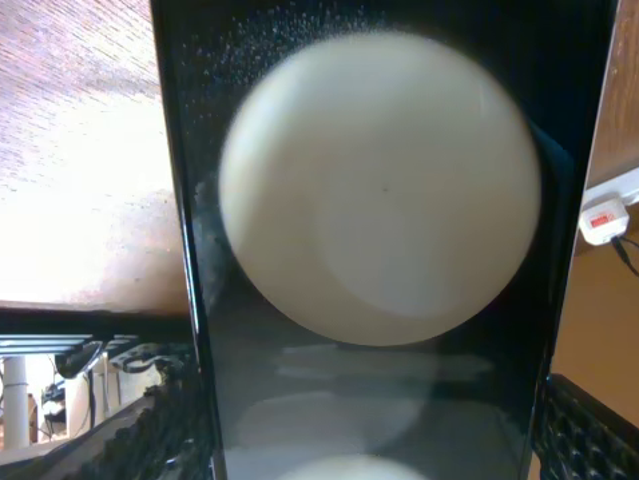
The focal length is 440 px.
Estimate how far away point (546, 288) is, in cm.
8.2
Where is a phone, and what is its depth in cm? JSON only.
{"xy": [381, 241], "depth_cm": 7.9}
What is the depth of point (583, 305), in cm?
84.4
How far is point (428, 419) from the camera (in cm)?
9.3
